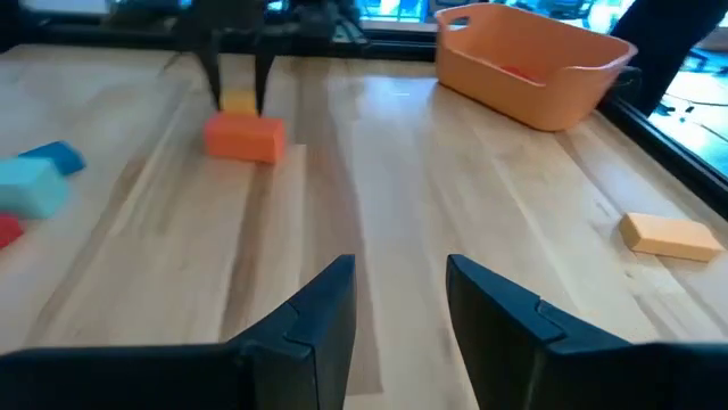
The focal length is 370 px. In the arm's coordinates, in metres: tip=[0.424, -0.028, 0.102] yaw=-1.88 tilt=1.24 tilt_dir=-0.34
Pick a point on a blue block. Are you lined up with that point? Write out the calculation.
Blue block: pixel (69, 160)
Where the gripper would land, going straight down: below the image
Gap right in the image ≈ -0.237 m
Gap up in the image ≈ 0.168 m
Image right, in the arm's axes = (cos(yaw), sin(yaw)) = (cos(-1.88), sin(-1.88)) = (-0.304, -0.953)
Image up, in the arm's axes = (-sin(yaw), cos(yaw)) = (0.953, -0.304)
Move = gap right * image right + gap up * image up = -0.237 * (-0.304, -0.953) + 0.168 * (0.953, -0.304) = (0.232, 0.175) m
New position = tip + move = (0.424, -0.028) + (0.232, 0.175) = (0.656, 0.147) m
Distance to move = sqrt(0.232^2 + 0.175^2) = 0.291 m
Lined up (within 0.02 m)? 0.291 >= 0.02, so no
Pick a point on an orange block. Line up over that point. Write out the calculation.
Orange block: pixel (243, 137)
Where the gripper would land, going straight down: below the image
Gap right in the image ≈ -0.111 m
Gap up in the image ≈ 0.201 m
Image right, in the arm's axes = (cos(yaw), sin(yaw)) = (cos(-1.88), sin(-1.88)) = (-0.304, -0.953)
Image up, in the arm's axes = (-sin(yaw), cos(yaw)) = (0.953, -0.304)
Move = gap right * image right + gap up * image up = -0.111 * (-0.304, -0.953) + 0.201 * (0.953, -0.304) = (0.225, 0.045) m
New position = tip + move = (0.424, -0.028) + (0.225, 0.045) = (0.649, 0.017) m
Distance to move = sqrt(0.225^2 + 0.045^2) = 0.229 m
Lined up before the move (within 0.02 m)? 0.229 >= 0.02, so no
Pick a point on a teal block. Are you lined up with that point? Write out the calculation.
Teal block: pixel (34, 187)
Where the gripper would land, going straight down: below the image
Gap right in the image ≈ -0.225 m
Gap up in the image ≈ 0.119 m
Image right, in the arm's axes = (cos(yaw), sin(yaw)) = (cos(-1.88), sin(-1.88)) = (-0.304, -0.953)
Image up, in the arm's axes = (-sin(yaw), cos(yaw)) = (0.953, -0.304)
Move = gap right * image right + gap up * image up = -0.225 * (-0.304, -0.953) + 0.119 * (0.953, -0.304) = (0.182, 0.178) m
New position = tip + move = (0.424, -0.028) + (0.182, 0.178) = (0.606, 0.150) m
Distance to move = sqrt(0.182^2 + 0.178^2) = 0.255 m
Lined up (within 0.02 m)? 0.255 >= 0.02, so no
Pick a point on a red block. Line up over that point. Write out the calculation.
Red block: pixel (11, 229)
Where the gripper would land, going straight down: below the image
Gap right in the image ≈ -0.234 m
Gap up in the image ≈ 0.098 m
Image right, in the arm's axes = (cos(yaw), sin(yaw)) = (cos(-1.88), sin(-1.88)) = (-0.304, -0.953)
Image up, in the arm's axes = (-sin(yaw), cos(yaw)) = (0.953, -0.304)
Move = gap right * image right + gap up * image up = -0.234 * (-0.304, -0.953) + 0.098 * (0.953, -0.304) = (0.165, 0.193) m
New position = tip + move = (0.424, -0.028) + (0.165, 0.193) = (0.589, 0.165) m
Distance to move = sqrt(0.165^2 + 0.193^2) = 0.254 m
Lined up before the move (within 0.02 m)? 0.254 >= 0.02, so no
